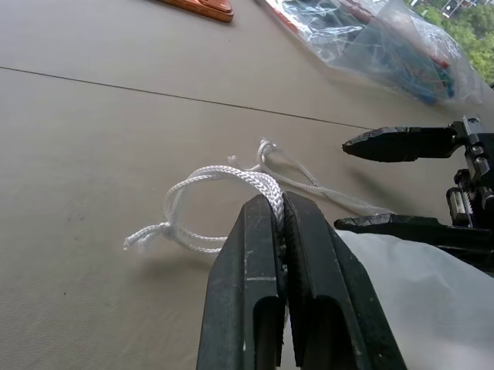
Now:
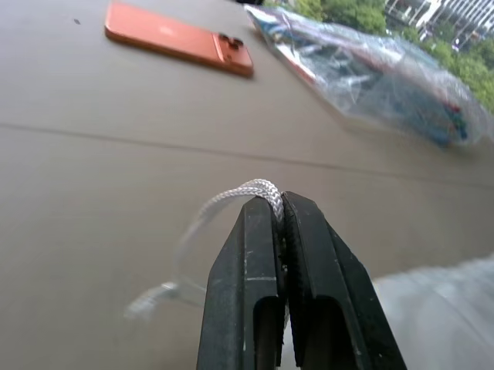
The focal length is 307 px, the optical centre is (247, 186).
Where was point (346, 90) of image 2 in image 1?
[332, 41]
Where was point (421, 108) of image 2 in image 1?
[408, 63]
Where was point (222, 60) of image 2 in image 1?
[197, 2]
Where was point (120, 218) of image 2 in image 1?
[73, 152]
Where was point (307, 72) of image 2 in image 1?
[290, 19]
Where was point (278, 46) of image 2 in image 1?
out of view
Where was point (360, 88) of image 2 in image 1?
[346, 39]
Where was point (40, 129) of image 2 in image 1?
out of view
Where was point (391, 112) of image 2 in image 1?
[378, 67]
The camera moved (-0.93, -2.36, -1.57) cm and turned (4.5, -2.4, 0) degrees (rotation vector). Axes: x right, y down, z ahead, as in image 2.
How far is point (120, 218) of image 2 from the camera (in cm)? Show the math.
In image 1: (73, 152)
Lens distortion: small
Without the rotation = (73, 152) rotated by (-4.5, 2.4, 0) degrees = (91, 177)
Shift in y = 177 - 218 = -41 px
Pixels from centre = 177 - 186 = -9 px
Depth = (focal length × move down - pixels from centre × move ahead) / shift = (307 × (-2.36) - (-9) × (-1.57)) / (-41) = (-724.52 - 14.13) / (-41) = -738.65 / (-41) = 18.0 cm
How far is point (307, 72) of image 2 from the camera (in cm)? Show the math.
In image 1: (290, 19)
Lens distortion: small
Without the rotation = (290, 19) rotated by (-4.5, 2.4, 0) degrees = (301, 48)
Shift in y = 48 - 72 = -24 px
Pixels from centre = 48 - 186 = -138 px
Depth = (focal length × move down - pixels from centre × move ahead) / shift = (307 × (-2.36) - (-138) × (-1.57)) / (-24) = (-724.52 - 216.66) / (-24) = -941.18 / (-24) = 39.2 cm
